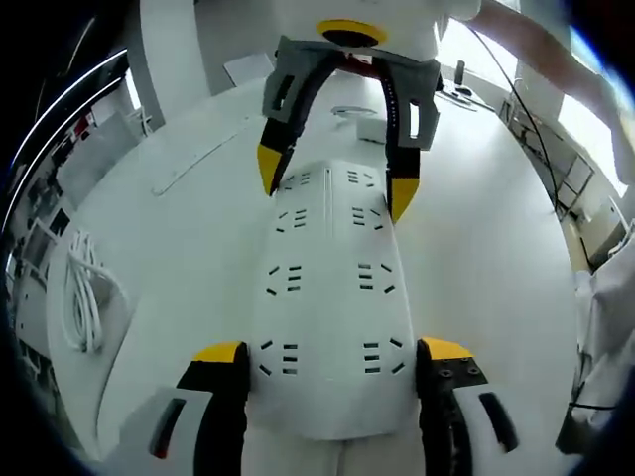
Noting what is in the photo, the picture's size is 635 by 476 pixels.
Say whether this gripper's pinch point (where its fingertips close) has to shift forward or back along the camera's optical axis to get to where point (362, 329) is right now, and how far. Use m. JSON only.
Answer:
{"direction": "back", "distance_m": 0.028}

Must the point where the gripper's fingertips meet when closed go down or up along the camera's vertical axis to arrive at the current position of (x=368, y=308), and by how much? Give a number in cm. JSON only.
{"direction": "up", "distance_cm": 1.9}

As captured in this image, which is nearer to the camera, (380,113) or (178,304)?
(178,304)

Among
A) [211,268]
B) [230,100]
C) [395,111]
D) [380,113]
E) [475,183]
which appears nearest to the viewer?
[395,111]

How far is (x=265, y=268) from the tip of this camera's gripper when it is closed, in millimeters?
52

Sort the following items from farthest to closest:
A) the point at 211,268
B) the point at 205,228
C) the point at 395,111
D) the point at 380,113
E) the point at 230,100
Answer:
the point at 230,100, the point at 380,113, the point at 205,228, the point at 211,268, the point at 395,111

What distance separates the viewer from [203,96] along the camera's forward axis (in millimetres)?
1757

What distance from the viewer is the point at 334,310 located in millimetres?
101

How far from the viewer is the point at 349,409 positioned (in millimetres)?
74

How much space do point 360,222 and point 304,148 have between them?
0.569 ft

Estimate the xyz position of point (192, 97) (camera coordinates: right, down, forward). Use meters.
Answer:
(-1.617, -1.798, 1.626)

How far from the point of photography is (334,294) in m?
0.106

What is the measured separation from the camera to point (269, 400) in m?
0.079

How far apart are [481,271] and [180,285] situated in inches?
10.25

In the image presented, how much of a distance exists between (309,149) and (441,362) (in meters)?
0.266

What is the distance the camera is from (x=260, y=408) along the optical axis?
7.8 cm

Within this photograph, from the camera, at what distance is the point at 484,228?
16.9 centimetres

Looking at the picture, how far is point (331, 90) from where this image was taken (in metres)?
0.466

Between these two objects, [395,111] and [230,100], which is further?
[230,100]

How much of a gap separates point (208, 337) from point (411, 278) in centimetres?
15.4

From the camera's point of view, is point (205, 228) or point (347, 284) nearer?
point (347, 284)

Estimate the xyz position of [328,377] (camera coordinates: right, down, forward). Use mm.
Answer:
(0, 59, 83)

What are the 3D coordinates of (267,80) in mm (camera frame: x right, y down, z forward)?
(-41, -114, 105)

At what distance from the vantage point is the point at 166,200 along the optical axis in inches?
8.63

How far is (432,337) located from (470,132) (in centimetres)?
43.1

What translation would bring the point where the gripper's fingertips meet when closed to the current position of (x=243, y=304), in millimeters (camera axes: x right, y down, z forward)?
(-58, -9, 14)

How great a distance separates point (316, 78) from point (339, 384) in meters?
0.173
